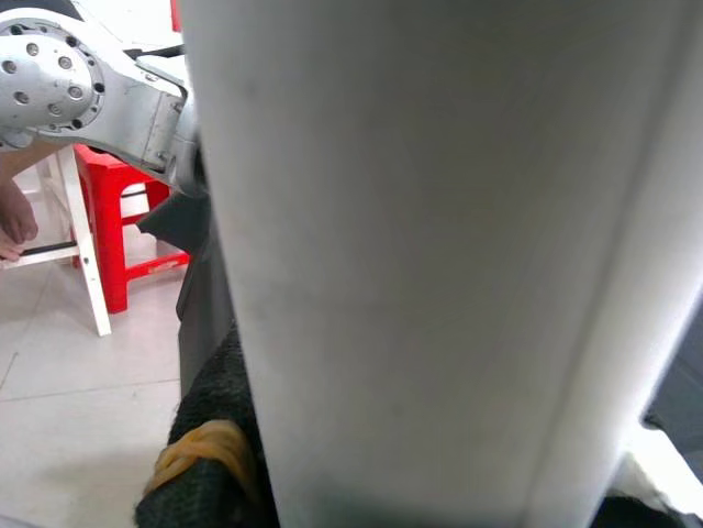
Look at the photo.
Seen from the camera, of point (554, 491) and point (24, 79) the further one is point (24, 79).
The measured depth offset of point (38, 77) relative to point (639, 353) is 0.17 m.
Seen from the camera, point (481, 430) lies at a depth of 0.06 m.
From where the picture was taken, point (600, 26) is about 0.04 m away.
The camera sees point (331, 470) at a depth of 0.06 m.
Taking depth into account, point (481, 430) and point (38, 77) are 0.26 m apart.
